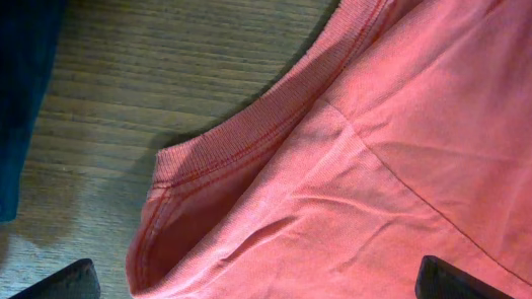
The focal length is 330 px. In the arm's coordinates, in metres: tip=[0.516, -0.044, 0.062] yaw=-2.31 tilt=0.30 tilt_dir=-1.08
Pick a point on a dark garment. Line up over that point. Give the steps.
Dark garment: pixel (6, 87)
Going straight down, the gripper lands at: (244, 209)
Gap right in the picture ≈ -0.088 m
Gap up in the picture ≈ 0.055 m
Picture right, in the arm's axes = (cos(yaw), sin(yaw)) = (cos(-2.31), sin(-2.31)) = (-0.674, -0.739)
Picture up, in the arm's axes = (-sin(yaw), cos(yaw)) = (0.739, -0.674)
Move = gap right × picture right + gap up × picture up = -0.088 × (-0.674, -0.739) + 0.055 × (0.739, -0.674) = (0.100, 0.028) m
Target = tip + move = (0.516, -0.044) + (0.100, 0.028) = (0.616, -0.016) m
Length of the move = √(0.100² + 0.028²) = 0.104 m
Already lined up (within 0.02 m)? 0.104 ≥ 0.02, so no
